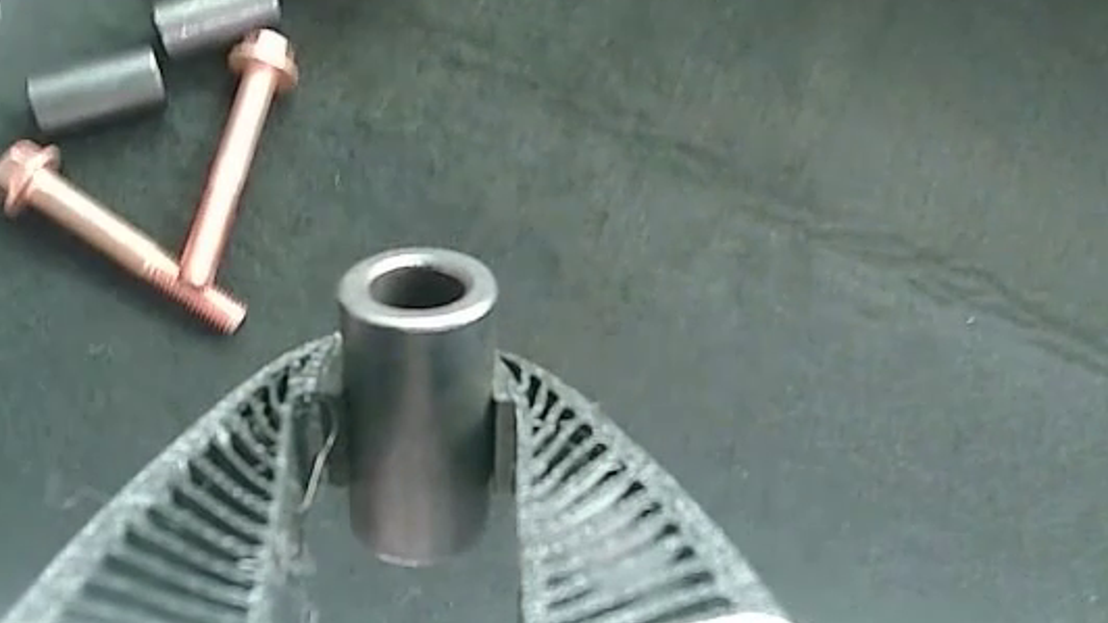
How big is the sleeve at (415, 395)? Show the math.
Physical span: about 4.3 cm
Edges: (409, 565), (421, 249)
Span in the image = sqrt((421 - 409)^2 + (565 - 249)^2) = 316 px
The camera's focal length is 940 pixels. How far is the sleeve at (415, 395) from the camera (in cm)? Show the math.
Depth = focal length * physical span / span in the image = 940 * 4.3 / 316 = 12.8 cm
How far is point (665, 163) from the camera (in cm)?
33.3
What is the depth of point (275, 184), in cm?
30.0
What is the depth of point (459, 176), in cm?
31.4
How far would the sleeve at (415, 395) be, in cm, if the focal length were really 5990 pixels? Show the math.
Depth = focal length * physical span / span in the image = 5990 * 4.3 / 316 = 81.5 cm
